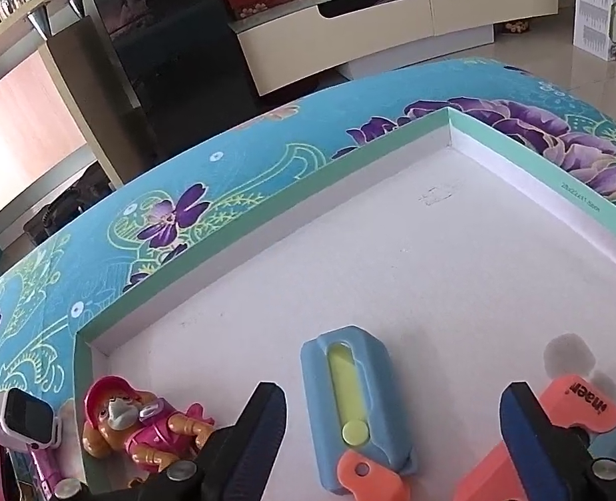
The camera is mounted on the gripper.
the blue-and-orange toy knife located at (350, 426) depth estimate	14.9 cm.
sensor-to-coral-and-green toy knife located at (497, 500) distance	11.0 cm.
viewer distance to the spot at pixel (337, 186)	26.0 cm.
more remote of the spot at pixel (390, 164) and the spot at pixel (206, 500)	The spot at pixel (390, 164).
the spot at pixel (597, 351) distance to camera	14.6 cm.
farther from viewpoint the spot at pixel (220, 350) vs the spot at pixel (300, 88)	The spot at pixel (300, 88).
